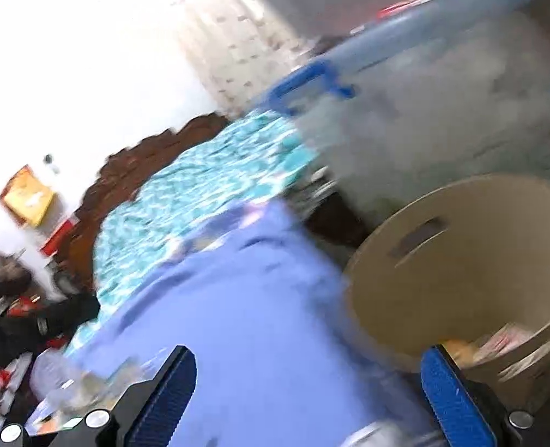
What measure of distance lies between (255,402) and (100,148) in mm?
2556

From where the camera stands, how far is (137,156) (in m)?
2.355

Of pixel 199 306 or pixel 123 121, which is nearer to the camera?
pixel 199 306

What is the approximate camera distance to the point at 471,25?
0.685ft

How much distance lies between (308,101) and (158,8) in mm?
2474

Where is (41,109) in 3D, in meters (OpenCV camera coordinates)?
(-1.821, -0.946, 2.046)

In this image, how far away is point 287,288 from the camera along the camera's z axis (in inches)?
12.30

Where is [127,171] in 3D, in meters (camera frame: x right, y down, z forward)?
(-1.102, -0.408, 2.335)

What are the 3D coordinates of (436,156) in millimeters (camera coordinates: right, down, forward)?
(177, -79, 340)

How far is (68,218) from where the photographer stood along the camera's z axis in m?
2.226

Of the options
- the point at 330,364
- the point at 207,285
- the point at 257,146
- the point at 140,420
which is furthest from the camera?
the point at 257,146

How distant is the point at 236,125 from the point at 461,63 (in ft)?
6.903

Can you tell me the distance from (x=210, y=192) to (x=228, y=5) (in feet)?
3.450

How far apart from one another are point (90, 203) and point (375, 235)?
2422 millimetres

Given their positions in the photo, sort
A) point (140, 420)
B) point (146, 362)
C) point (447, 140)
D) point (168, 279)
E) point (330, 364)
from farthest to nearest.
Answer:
point (168, 279) > point (146, 362) > point (447, 140) > point (330, 364) > point (140, 420)

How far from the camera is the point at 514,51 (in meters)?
0.225

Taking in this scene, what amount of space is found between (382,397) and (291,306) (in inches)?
5.24

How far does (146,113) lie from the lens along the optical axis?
2383mm

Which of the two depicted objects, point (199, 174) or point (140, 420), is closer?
point (140, 420)

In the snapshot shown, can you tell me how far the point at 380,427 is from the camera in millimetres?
136

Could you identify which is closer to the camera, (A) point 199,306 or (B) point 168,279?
(A) point 199,306

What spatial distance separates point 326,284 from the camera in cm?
29.7

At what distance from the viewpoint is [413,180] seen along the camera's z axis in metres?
0.404
